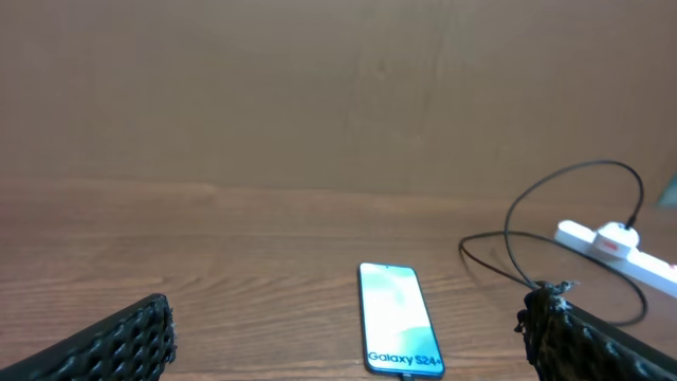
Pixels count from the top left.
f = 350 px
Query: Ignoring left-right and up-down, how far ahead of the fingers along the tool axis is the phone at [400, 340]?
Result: 17.4 cm.
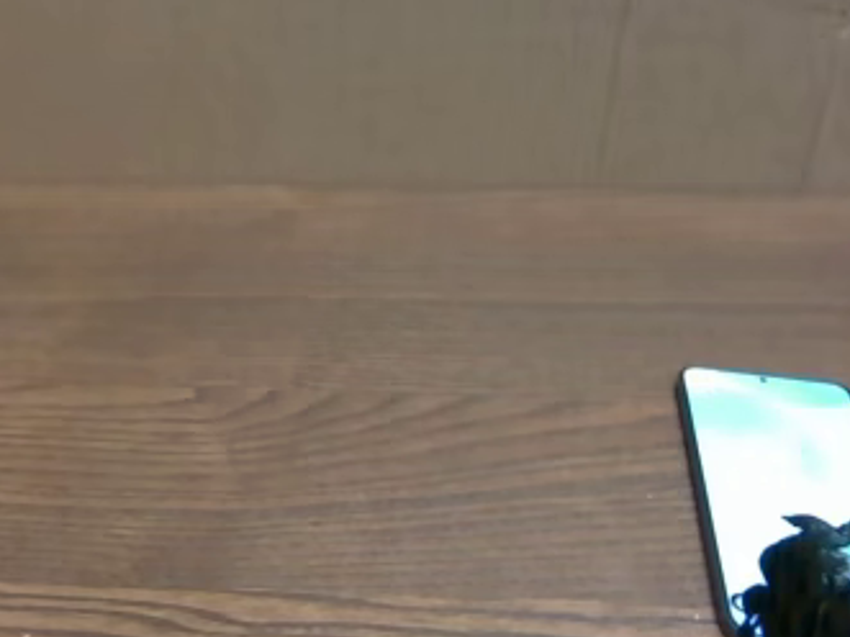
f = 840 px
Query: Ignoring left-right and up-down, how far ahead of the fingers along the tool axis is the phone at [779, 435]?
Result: 22.5 cm.
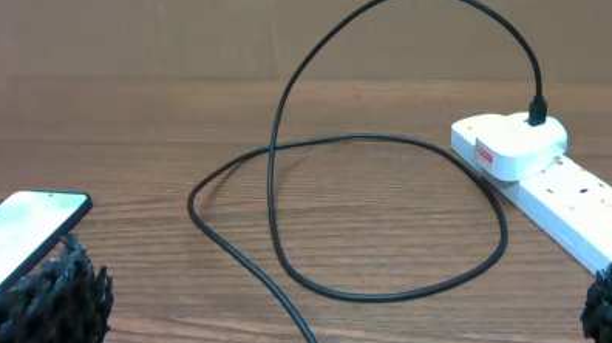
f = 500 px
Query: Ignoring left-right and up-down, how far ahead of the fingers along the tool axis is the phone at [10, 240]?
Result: 22.3 cm.
